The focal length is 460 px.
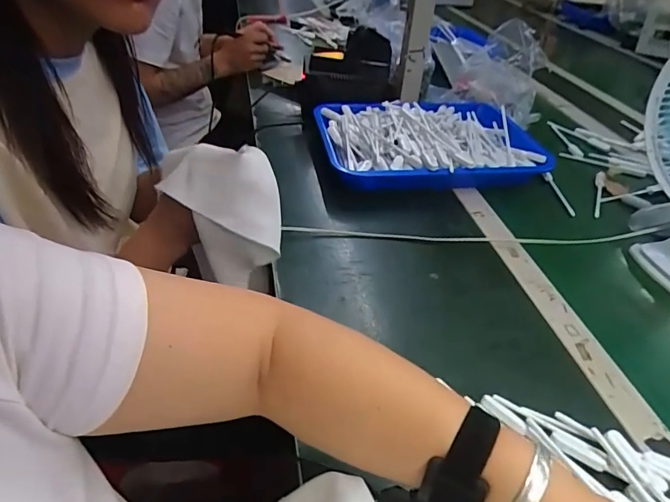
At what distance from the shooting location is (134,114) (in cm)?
64.0

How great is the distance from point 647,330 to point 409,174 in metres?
0.369

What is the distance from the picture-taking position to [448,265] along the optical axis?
58.6 centimetres

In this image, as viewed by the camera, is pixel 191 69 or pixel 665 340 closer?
pixel 665 340

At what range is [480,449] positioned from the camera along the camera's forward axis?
26.5 centimetres

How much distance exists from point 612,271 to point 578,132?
436 millimetres

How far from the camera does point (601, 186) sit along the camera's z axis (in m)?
0.774

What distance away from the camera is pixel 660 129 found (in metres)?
0.550

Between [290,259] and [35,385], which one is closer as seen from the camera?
[35,385]

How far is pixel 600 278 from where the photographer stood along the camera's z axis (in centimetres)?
60.9

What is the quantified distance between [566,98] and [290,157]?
65.7cm

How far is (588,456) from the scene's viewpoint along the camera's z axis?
392mm

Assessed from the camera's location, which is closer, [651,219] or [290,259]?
[290,259]

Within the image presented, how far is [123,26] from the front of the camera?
0.411m

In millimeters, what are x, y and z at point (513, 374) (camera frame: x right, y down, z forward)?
(180, 125, 464)

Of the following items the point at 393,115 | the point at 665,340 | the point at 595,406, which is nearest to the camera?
the point at 595,406

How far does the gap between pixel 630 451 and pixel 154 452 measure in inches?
23.27

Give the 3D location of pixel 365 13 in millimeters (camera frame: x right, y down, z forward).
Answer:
(121, -950, 1839)

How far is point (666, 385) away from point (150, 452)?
656 mm

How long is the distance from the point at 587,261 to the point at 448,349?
26.6cm

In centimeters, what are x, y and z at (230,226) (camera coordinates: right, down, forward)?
(-10.8, -2.5, 47.4)

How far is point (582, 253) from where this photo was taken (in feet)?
2.020

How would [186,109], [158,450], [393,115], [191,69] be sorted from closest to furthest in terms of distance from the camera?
[158,450], [393,115], [191,69], [186,109]
